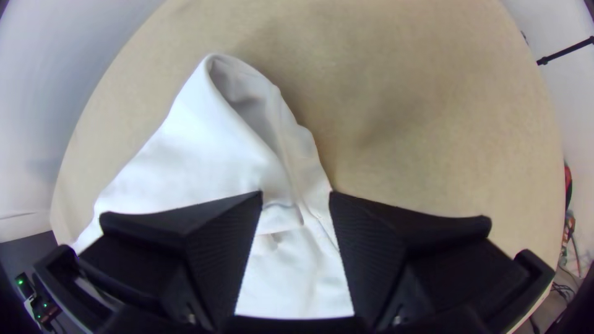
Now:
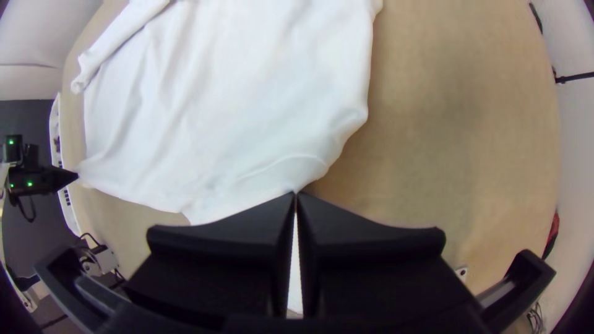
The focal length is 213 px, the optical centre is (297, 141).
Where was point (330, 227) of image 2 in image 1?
on the gripper
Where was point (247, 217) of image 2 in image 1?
on the gripper
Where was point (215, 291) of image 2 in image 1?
on the gripper
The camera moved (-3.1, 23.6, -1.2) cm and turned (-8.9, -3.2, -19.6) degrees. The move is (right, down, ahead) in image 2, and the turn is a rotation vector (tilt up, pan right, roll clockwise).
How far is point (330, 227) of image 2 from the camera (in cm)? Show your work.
Same point in image 1: it moves with the camera, so can't triangulate
Depth by eye: about 5.3 cm
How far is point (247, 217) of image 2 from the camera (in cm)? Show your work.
Same point in image 1: it moves with the camera, so can't triangulate
Depth by eye: about 6.5 cm
